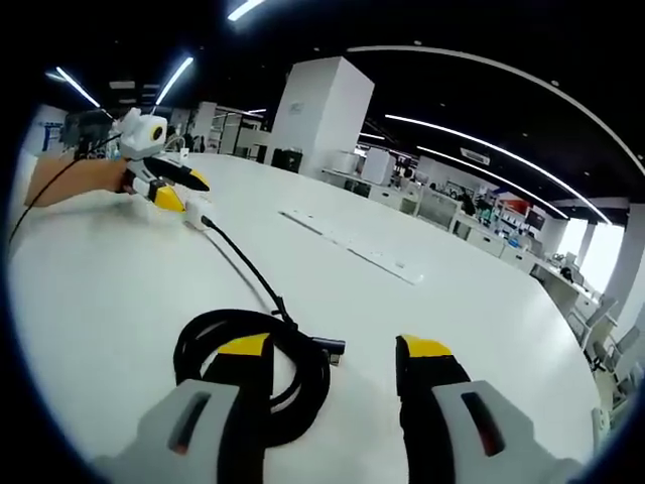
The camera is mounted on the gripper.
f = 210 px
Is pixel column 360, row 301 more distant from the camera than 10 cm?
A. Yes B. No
A.
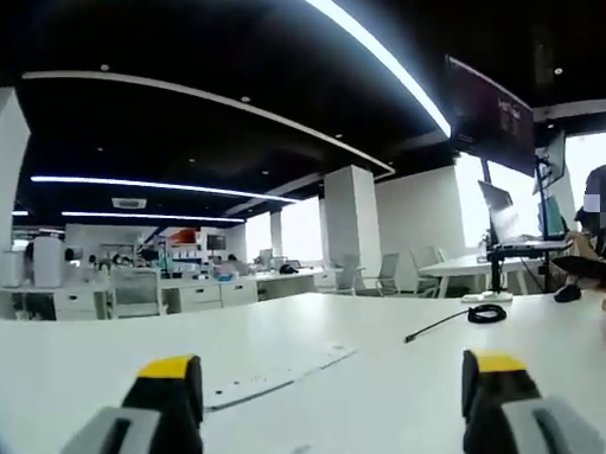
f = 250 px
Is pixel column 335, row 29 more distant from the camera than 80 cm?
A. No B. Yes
B.
